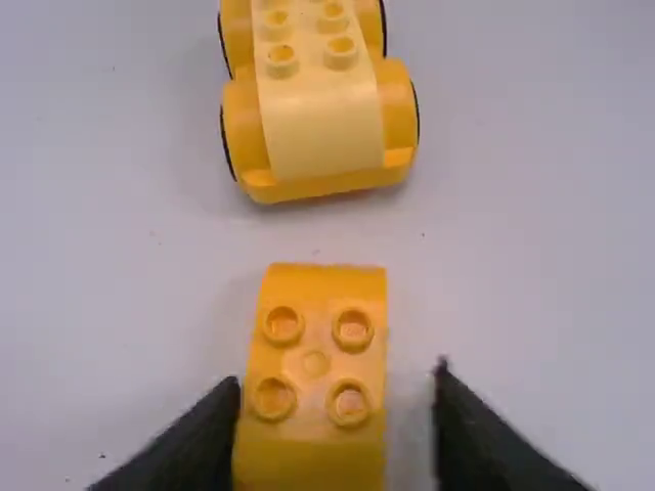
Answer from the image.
From the camera, how far is the point at (194,410)?
1: 73 millimetres
2: 114 millimetres
Answer:
1
What distance is there between the table at (102,257) and the orange-yellow lego block at (314,362)?
1: 136 millimetres
2: 86 millimetres
3: 54 millimetres
Answer:
2
Quick check: how far is the point at (512,26) from the point at (174,314)?
1: 272 millimetres
2: 184 millimetres
3: 124 millimetres
4: 403 millimetres
Answer:
2
The point at (111,92) — depth?
1: 344 millimetres
2: 79 millimetres
3: 165 millimetres
4: 38 millimetres
Answer:
3
how about the table at (102,257), is it farther than 180 millimetres from the camera
1: No
2: Yes
Answer:
1
which one is more distant the orange-yellow lego block at (314,362) or the point at (174,314)
1: the orange-yellow lego block at (314,362)
2: the point at (174,314)
Answer:
2
From the camera's viewpoint, is the point at (443,389) closer in than the point at (512,26)?
1: Yes
2: No
Answer:
1
How much farther from the camera is the point at (459,88) than the point at (42,355)?
1: 21 millimetres
2: 45 millimetres
Answer:
2
